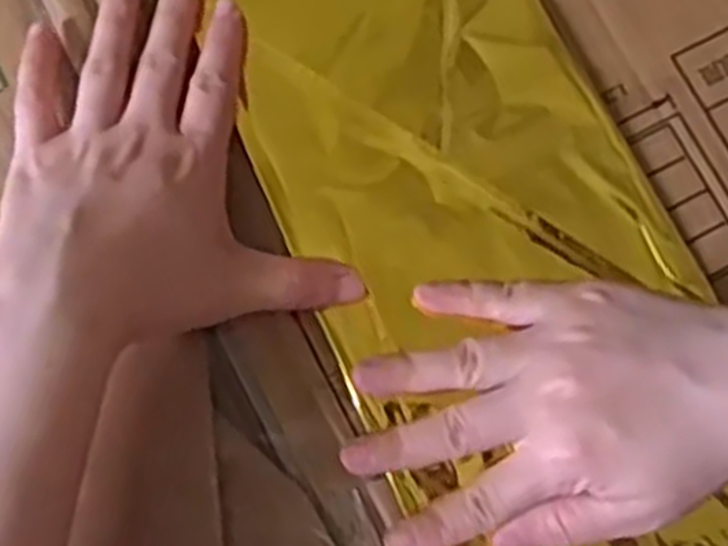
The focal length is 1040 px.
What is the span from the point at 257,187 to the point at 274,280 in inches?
1.65

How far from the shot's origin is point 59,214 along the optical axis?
1.166ft

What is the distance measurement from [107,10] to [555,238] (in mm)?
194

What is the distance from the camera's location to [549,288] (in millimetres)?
380

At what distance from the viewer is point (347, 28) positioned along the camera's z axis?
409 mm

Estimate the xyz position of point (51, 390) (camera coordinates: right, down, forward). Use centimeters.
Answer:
(-9.5, 3.5, 31.9)

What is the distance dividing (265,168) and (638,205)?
0.474 ft

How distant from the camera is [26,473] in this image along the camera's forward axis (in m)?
0.311

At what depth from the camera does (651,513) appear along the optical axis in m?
0.351

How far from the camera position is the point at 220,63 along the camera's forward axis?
1.297ft

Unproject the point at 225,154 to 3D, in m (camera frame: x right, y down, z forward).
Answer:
(-0.052, -0.045, 0.395)

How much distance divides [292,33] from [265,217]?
0.076 m

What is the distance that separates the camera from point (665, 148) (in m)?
0.404

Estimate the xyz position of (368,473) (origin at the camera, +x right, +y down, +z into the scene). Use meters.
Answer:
(0.002, 0.072, 0.375)

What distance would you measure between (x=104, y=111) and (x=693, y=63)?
23.1 centimetres

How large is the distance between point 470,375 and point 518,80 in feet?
0.390

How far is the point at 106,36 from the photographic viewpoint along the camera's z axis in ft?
1.290

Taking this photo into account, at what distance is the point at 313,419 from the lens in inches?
15.19
